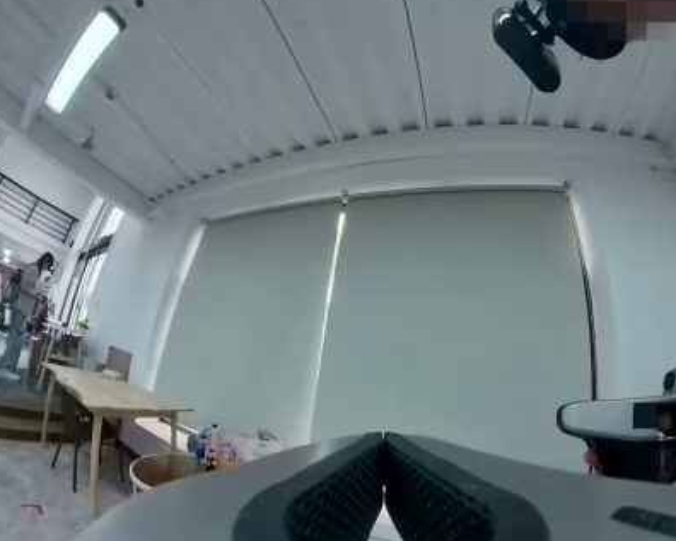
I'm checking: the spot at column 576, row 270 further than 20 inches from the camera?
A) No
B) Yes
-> B
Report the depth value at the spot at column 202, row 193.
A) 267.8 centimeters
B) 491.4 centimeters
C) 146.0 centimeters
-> A
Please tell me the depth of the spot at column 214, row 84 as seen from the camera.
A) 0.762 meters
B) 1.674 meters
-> B
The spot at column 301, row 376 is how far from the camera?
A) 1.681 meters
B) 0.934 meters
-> A
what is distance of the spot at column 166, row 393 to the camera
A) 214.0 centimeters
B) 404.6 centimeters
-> A
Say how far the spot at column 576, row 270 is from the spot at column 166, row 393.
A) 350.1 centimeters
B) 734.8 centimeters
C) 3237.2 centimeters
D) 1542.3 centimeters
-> A
